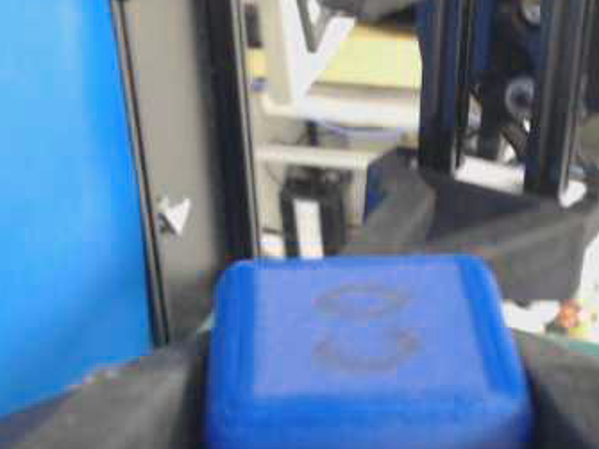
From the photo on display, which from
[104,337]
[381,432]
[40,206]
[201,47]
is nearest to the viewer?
[381,432]

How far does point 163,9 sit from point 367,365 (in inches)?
24.80

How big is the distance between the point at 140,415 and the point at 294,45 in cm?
97.5

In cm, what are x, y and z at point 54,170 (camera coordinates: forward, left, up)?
(63.9, 13.2, 2.9)

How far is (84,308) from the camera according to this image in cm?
68.6

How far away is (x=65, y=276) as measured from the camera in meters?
0.66

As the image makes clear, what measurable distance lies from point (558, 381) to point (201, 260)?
0.72 m

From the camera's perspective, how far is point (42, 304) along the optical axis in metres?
0.65

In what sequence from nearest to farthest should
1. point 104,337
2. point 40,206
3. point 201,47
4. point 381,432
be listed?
1. point 381,432
2. point 40,206
3. point 104,337
4. point 201,47

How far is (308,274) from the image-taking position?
5.68 inches

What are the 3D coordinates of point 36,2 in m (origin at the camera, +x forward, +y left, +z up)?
(0.608, 0.133, 0.112)

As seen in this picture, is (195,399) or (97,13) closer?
(195,399)

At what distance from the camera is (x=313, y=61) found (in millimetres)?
1130

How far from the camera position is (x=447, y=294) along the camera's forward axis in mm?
141

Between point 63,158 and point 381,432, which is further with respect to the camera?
point 63,158

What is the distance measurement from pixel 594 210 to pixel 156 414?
0.595 ft

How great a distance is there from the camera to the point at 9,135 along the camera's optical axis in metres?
0.60

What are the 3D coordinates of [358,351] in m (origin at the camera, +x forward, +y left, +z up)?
(0.130, -0.007, -0.014)

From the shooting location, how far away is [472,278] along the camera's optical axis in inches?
5.65

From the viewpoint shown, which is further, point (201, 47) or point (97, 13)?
point (201, 47)

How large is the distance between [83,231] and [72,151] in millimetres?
49

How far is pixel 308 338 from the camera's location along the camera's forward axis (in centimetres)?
13.3

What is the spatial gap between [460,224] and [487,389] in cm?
18.2
